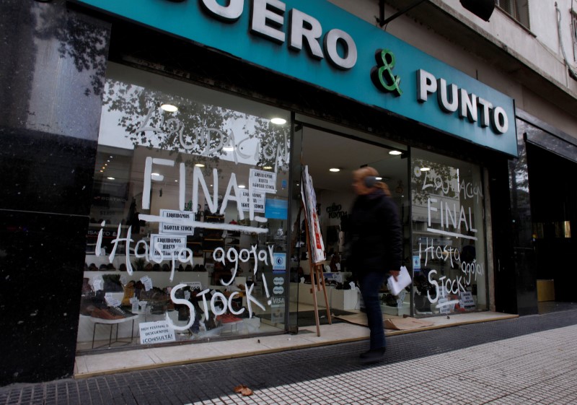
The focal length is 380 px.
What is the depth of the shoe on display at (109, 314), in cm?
366.4
